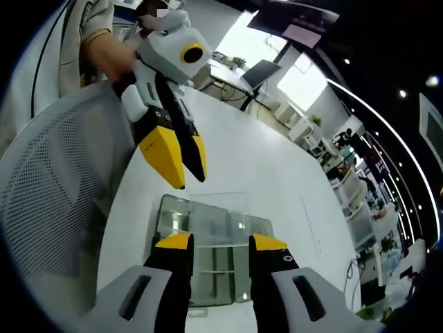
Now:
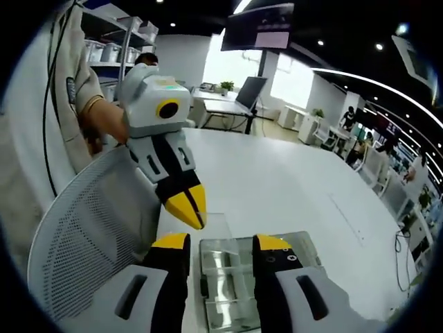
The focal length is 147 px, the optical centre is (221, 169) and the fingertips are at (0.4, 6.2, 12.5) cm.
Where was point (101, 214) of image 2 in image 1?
[72, 146]
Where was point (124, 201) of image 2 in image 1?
[100, 139]
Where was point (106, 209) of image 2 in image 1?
[79, 142]
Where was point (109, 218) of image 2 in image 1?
[78, 153]
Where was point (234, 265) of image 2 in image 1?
[191, 230]
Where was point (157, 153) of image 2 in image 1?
[156, 89]
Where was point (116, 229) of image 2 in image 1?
[83, 169]
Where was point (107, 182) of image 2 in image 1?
[89, 113]
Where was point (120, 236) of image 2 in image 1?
[85, 177]
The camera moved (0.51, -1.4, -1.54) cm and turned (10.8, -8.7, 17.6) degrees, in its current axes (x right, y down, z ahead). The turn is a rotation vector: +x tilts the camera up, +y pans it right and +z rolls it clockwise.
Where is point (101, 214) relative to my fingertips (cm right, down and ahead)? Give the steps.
In image 1: (72, 146)
Lens distortion: too large to triangulate
Depth by eye ≈ 16.6 cm
Right of the camera ≈ -19.1 cm
Down from the camera ≈ 7.0 cm
From the fingertips = (right, down, depth) - fingertips = (-19.1, 7.0, 16.6) - (0.4, 6.2, 12.5) = (-19.5, 0.8, 4.1) cm
Between the fingers? no
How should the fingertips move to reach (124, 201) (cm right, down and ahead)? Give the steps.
In image 1: (100, 139)
Lens distortion: too large to triangulate
Depth by eye ≈ 22.2 cm
Right of the camera ≈ -17.8 cm
Down from the camera ≈ 5.9 cm
From the fingertips = (right, down, depth) - fingertips = (-17.8, 5.9, 22.2) - (0.4, 6.2, 12.5) = (-18.2, -0.3, 9.7) cm
Between the fingers? no
